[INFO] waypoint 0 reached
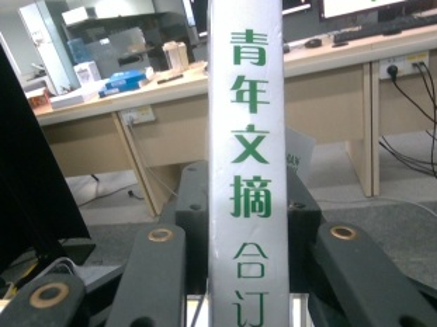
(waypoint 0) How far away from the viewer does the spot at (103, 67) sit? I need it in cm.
approx. 451 centimetres

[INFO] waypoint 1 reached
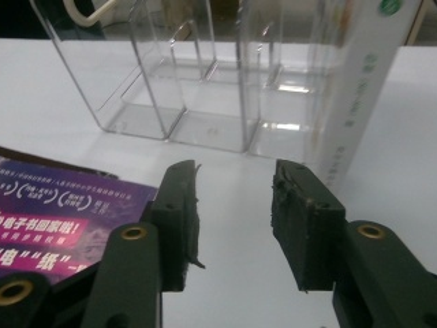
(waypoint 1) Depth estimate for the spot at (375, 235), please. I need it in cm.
approx. 7 centimetres

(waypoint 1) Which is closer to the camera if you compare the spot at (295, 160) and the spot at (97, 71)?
the spot at (295, 160)

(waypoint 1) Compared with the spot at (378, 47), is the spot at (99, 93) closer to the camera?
no

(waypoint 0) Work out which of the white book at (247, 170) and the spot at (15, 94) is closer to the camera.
the white book at (247, 170)

